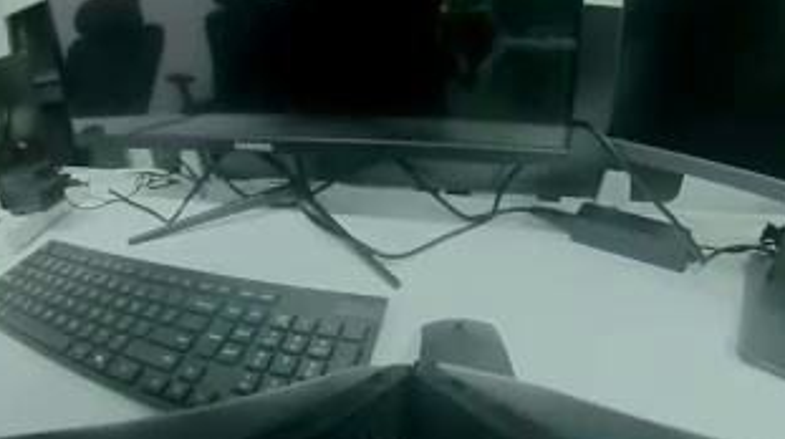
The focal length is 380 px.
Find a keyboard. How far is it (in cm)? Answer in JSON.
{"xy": [172, 336], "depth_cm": 24.7}
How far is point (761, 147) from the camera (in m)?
0.236
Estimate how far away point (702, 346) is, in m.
0.249
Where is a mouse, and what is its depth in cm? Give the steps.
Pixel: (458, 341)
Edge pixels: (421, 334), (505, 351)
Size in pixels = √((505 − 421)² + (351 − 334)²) = 86 px
Physical size ≈ 6.0 cm
Distance from the camera = focal length × physical size ÷ size in pixels = 380 × 6.0 ÷ 86 = 26.5 cm
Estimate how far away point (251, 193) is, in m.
0.516
